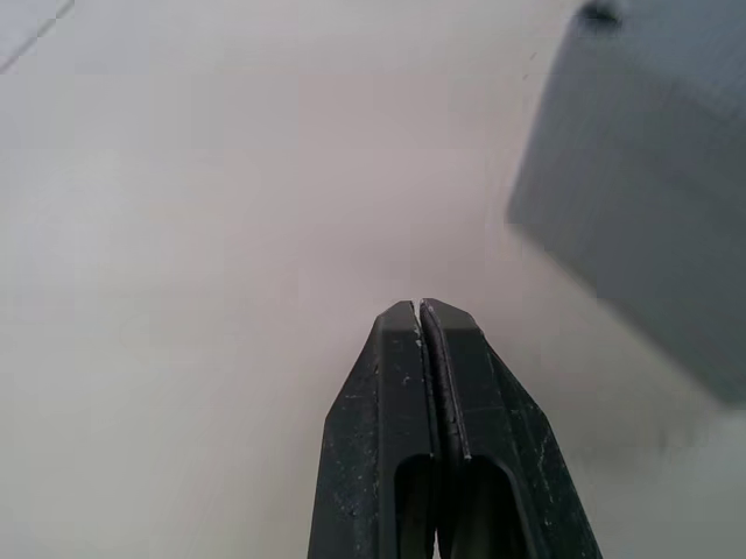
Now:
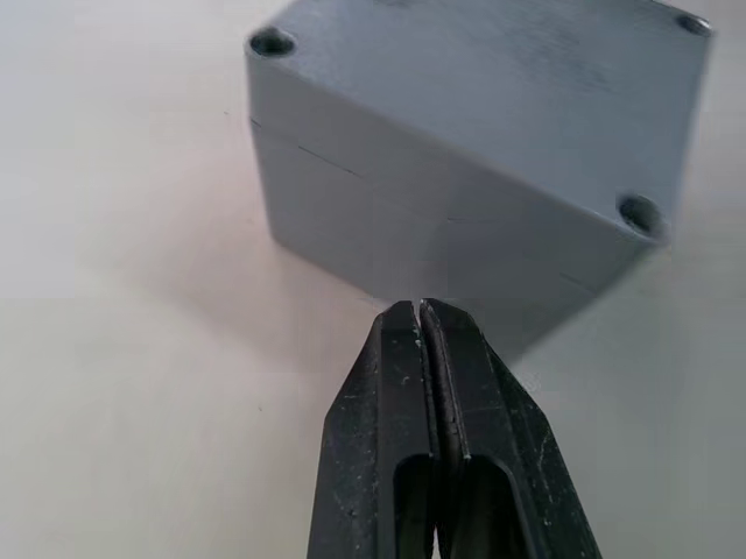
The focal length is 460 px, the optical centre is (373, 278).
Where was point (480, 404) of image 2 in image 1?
on the gripper
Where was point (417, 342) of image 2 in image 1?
on the gripper
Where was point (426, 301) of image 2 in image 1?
on the gripper
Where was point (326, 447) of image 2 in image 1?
on the gripper
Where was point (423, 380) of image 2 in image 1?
on the gripper
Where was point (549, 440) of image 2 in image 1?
on the gripper
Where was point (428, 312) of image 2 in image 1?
on the gripper
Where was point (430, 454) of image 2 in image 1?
on the gripper
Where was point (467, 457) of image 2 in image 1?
on the gripper
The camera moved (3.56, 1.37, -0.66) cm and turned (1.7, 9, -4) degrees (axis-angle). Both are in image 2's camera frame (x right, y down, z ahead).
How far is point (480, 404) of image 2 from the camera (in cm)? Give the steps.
Match in image 1: it moves with the camera, so can't triangulate
Estimated depth ≈ 6.1 cm
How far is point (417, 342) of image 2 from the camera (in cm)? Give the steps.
Match in image 1: it moves with the camera, so can't triangulate
Estimated depth ≈ 7.2 cm
